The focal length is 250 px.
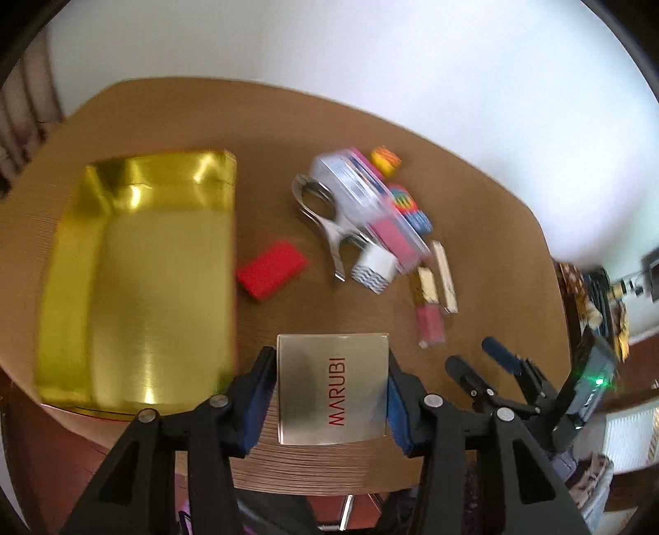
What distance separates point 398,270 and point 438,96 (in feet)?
1.262

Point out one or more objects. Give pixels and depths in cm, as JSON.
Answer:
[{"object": "gold-lined toffee box", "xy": [136, 288], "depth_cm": 20.1}, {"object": "silver MARUBI compact", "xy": [333, 389], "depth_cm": 9.9}]

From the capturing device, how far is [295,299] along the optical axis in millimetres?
254

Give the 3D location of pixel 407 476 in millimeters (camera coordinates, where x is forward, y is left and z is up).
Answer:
(220, -91, -221)

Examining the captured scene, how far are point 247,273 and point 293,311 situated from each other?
5.9 centimetres

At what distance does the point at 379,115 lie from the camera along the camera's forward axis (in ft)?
1.438

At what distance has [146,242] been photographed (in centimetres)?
22.0

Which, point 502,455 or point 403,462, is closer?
point 502,455

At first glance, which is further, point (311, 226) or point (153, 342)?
point (311, 226)

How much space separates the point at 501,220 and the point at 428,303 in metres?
0.338

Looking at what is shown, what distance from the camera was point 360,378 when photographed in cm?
10.0

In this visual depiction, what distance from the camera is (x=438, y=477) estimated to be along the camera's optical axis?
0.151ft

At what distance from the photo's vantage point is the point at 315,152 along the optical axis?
1.098ft

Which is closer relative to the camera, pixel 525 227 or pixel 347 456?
pixel 347 456

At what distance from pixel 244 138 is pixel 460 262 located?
368mm

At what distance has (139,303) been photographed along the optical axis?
198 mm

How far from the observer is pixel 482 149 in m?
0.449

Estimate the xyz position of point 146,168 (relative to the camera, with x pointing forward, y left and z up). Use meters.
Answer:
(0.209, 0.201, 0.128)
